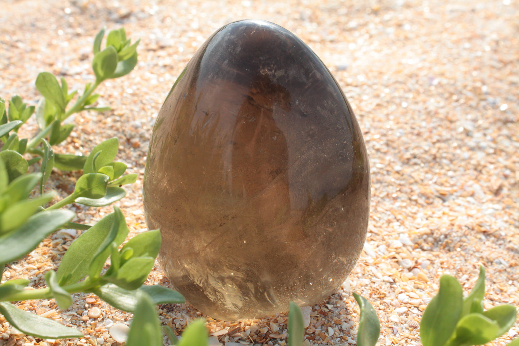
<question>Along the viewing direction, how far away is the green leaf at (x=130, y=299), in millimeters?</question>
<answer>188 mm</answer>
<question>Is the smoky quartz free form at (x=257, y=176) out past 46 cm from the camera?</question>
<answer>no</answer>
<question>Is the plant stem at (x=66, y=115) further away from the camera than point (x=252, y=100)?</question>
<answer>yes</answer>
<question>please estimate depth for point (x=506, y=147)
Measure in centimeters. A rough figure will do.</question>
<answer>36 cm</answer>
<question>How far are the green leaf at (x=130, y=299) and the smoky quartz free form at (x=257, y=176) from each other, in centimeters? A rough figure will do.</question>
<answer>5 cm</answer>
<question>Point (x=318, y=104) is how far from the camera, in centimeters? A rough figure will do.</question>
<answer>21 cm</answer>
